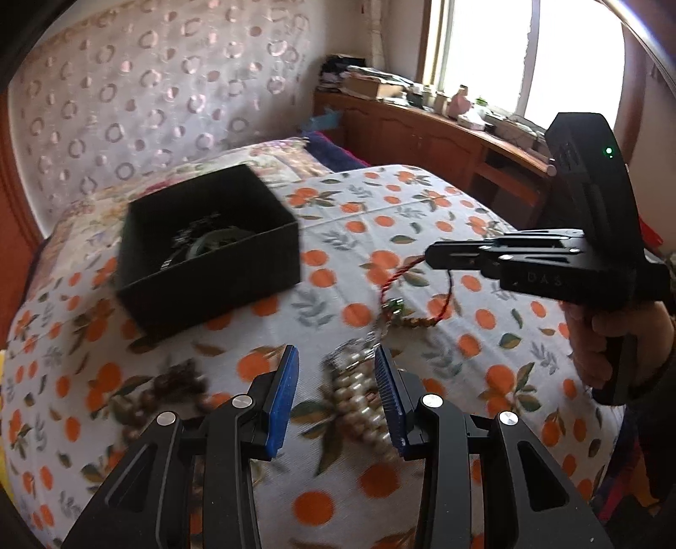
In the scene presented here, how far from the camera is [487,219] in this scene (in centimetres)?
30.2

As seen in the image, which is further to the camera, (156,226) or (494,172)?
(494,172)

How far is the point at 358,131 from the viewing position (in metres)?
1.580

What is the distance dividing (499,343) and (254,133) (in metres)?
2.137

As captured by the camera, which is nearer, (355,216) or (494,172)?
(355,216)

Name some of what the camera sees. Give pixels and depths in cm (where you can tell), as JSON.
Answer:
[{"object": "wooden desk", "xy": [444, 139], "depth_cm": 112.0}, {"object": "black open box", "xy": [203, 245], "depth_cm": 19.0}, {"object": "brown wooden bead bracelet", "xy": [169, 389]}, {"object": "red cord", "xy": [406, 275]}, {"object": "pearl necklace", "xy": [359, 397]}]

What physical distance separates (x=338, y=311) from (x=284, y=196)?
0.175 meters

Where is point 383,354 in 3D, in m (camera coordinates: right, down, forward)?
(0.018, 0.026, 0.100)

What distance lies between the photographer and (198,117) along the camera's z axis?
1.381m

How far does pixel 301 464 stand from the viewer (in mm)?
113

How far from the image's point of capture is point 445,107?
3.991 feet

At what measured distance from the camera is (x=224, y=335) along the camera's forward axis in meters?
0.163

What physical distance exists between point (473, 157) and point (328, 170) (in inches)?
28.36

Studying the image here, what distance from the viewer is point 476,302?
0.200 meters

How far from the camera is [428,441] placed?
2.36 inches

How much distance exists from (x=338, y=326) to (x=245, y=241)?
8.2 centimetres

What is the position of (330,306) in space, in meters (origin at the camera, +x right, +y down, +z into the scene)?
(-0.005, 0.014, 0.187)

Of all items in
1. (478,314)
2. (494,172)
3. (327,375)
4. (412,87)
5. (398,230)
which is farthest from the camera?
(412,87)
